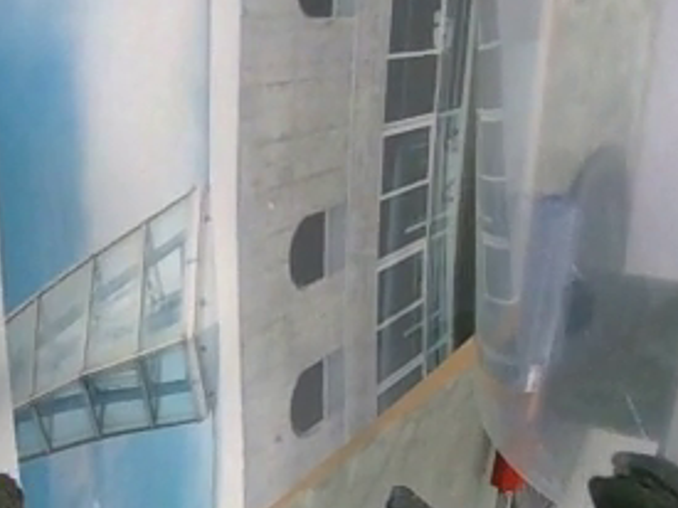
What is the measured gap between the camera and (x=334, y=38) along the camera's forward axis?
24.9 cm

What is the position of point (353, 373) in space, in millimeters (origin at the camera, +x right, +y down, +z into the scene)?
(4, 33, 291)

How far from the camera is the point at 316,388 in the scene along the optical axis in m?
0.27

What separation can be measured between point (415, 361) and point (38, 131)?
19.3 centimetres

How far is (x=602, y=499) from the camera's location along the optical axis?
0.20 metres

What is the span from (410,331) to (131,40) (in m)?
0.17

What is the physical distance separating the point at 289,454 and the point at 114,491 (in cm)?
7.5

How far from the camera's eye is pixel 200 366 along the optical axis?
214 millimetres

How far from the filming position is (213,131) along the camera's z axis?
207mm

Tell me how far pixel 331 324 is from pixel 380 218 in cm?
3.6

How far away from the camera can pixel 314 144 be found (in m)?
0.25

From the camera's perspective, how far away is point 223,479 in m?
0.23

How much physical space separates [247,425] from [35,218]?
9.0 centimetres

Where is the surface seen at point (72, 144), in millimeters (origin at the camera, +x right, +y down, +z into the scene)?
(-42, -17, 169)

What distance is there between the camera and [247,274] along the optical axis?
228mm

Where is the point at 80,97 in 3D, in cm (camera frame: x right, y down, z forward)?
(-4.1, -2.5, 17.0)

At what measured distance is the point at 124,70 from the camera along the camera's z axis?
17.9cm
